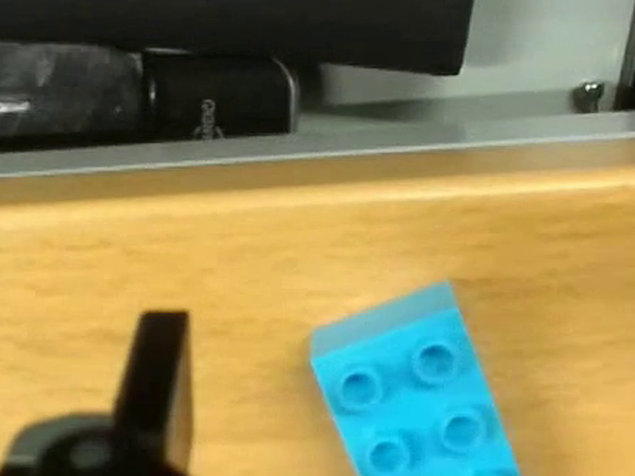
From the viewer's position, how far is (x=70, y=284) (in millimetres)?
229

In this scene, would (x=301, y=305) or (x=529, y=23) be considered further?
(x=529, y=23)

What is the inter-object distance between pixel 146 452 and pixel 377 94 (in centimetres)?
27.5

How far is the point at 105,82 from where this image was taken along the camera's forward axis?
0.345 meters

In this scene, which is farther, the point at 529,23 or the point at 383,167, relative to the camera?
the point at 529,23

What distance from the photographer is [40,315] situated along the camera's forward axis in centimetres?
23.0

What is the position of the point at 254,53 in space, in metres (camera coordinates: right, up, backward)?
(-0.021, 0.061, -0.346)

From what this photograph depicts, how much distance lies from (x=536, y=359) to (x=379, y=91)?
0.541 feet

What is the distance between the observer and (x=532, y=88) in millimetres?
380

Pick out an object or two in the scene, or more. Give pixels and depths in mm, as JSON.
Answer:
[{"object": "block", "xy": [425, 442], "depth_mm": 215}]

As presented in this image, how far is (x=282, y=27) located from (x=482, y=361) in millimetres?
151

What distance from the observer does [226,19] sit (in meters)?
0.338

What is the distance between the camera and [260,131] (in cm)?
35.5

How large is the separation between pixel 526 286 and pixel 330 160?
5.7 cm

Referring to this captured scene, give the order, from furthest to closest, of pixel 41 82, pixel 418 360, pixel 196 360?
1. pixel 41 82
2. pixel 196 360
3. pixel 418 360

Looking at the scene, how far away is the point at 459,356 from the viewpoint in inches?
8.33

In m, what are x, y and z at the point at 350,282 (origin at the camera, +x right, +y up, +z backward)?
(0.007, -0.010, -0.229)

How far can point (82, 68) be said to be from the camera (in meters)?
0.344
